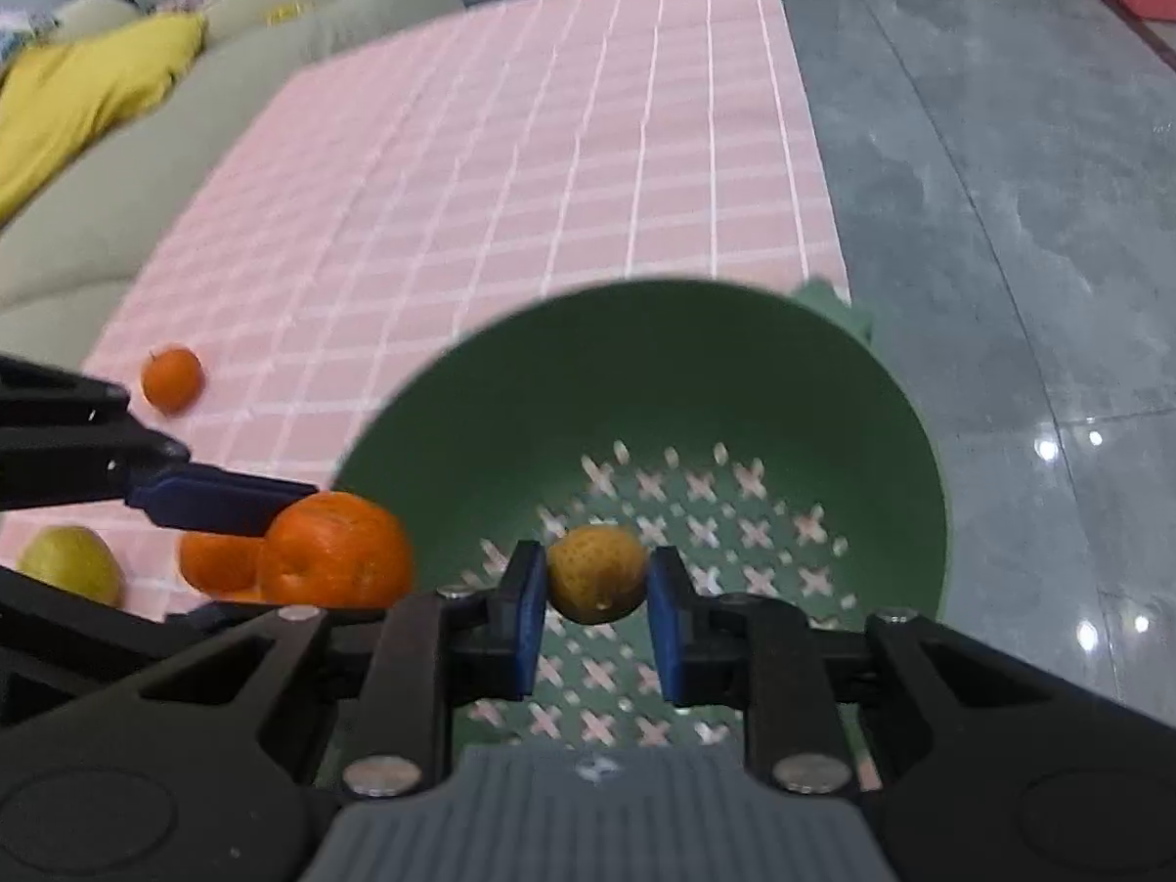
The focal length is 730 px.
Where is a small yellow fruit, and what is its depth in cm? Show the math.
Position in the image: (598, 574)
Opposite edges: (597, 523), (597, 624)
Apparent size = 624 − 523 = 101 px
Actual size ≈ 2.0 cm
Distance from the camera = focal length × actual size ÷ apparent size = 730 × 2.0 ÷ 101 = 14.5 cm
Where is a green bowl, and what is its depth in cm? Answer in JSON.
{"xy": [894, 408], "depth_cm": 20.6}
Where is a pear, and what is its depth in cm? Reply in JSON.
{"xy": [73, 564], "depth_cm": 30.5}
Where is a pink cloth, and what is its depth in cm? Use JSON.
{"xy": [533, 144], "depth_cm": 51.4}
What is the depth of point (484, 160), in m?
0.516
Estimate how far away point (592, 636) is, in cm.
26.7
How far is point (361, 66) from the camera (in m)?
0.767
